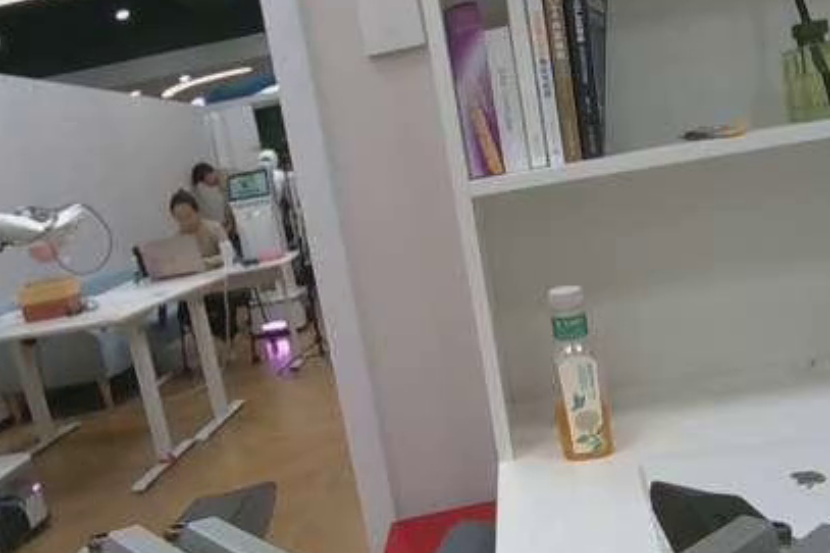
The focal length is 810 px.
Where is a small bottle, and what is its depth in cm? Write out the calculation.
Position in the image: (580, 398)
Opposite edges: (570, 287), (587, 458)
Apparent span = sqrt((587 - 570)**2 + (458 - 287)**2) = 172 px
Physical span ~ 20.1 cm
Distance = focal length * physical span / apparent span = 810 * 20.1 / 172 = 94.7 cm
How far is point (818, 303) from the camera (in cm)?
114.0
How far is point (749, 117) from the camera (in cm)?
110.1
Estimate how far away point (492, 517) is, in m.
1.190
